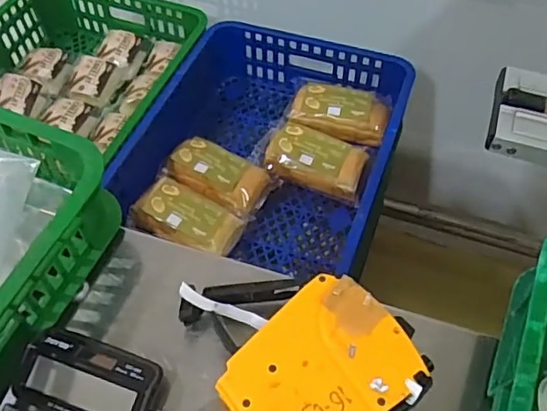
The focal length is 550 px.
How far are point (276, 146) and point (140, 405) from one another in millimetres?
645

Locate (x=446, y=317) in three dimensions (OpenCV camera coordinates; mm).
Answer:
(438, 285, 1394)

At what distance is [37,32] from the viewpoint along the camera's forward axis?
1216 mm

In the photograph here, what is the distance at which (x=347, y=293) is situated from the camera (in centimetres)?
46.5

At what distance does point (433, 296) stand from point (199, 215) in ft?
2.473

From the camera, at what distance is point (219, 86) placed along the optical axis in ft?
3.836

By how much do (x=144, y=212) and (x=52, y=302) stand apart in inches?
16.63

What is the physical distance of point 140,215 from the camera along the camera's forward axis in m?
0.936

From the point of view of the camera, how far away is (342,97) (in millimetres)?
1076

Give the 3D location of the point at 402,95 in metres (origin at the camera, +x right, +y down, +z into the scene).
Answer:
(0.235, -0.200, 0.997)

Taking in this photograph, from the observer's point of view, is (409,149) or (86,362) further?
(409,149)

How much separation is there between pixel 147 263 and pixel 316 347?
0.205 m

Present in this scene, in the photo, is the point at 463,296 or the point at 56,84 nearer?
the point at 56,84

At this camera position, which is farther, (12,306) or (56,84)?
(56,84)

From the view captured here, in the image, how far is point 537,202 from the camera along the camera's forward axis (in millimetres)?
1418

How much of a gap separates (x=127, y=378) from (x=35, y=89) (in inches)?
33.53

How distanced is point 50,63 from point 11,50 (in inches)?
3.93

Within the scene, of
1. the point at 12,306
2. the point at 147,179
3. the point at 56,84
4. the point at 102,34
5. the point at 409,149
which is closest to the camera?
the point at 12,306

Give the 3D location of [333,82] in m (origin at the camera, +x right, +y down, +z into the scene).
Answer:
(0.120, -0.246, 1.100)

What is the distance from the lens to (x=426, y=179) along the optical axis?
1474 millimetres

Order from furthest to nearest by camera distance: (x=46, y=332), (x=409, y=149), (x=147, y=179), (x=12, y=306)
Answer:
(x=409, y=149)
(x=147, y=179)
(x=46, y=332)
(x=12, y=306)

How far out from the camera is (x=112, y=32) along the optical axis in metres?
1.213

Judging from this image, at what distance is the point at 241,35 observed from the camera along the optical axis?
115.5 centimetres
